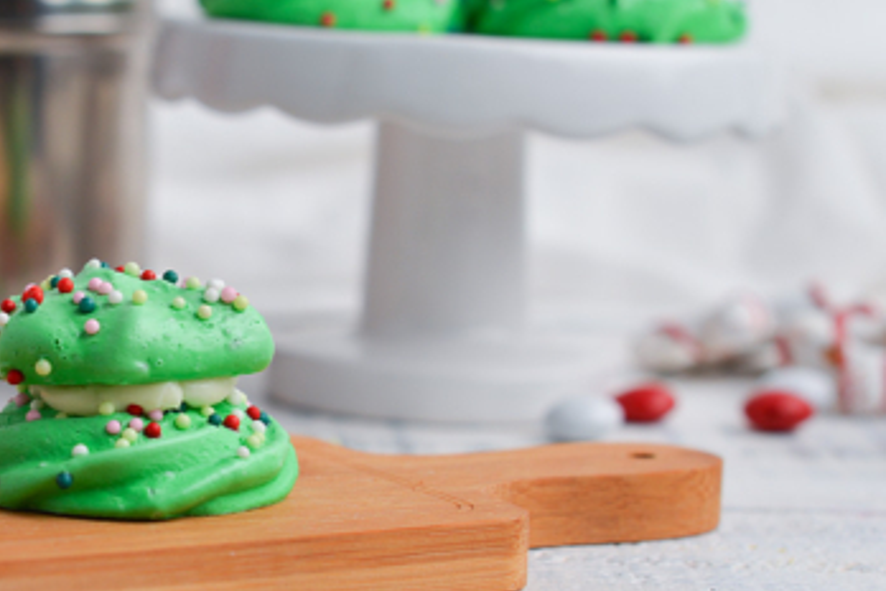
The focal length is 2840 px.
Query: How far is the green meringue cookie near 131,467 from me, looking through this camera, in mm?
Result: About 493 mm
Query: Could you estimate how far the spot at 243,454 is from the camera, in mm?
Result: About 499 mm
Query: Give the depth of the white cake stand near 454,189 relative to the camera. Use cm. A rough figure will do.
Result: About 66 cm
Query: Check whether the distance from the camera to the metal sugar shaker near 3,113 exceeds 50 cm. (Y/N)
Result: Y
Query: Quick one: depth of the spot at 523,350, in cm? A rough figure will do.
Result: About 66 cm
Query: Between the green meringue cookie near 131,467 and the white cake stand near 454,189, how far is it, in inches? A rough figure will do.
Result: About 8 in
